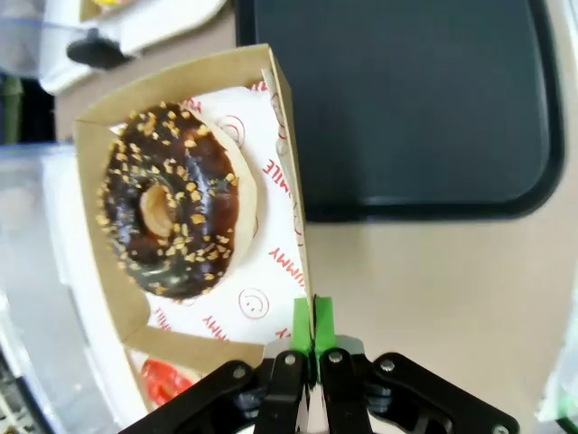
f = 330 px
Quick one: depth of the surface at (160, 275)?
13.7 centimeters.
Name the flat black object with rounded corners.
It looks like an empty black serving tray.
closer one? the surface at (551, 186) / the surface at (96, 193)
The surface at (96, 193).
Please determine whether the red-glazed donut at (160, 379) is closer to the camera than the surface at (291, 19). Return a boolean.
False
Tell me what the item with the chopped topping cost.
I can't tell its price from the photo.
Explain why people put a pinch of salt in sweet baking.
A little salt balances the sweetness and brings out the other flavours.
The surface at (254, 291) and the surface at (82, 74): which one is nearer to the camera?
The surface at (254, 291).
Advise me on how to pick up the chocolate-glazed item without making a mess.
Hold it gently by its unglazed sides, so the topping doesn't smear and the soft dough isn't squashed.
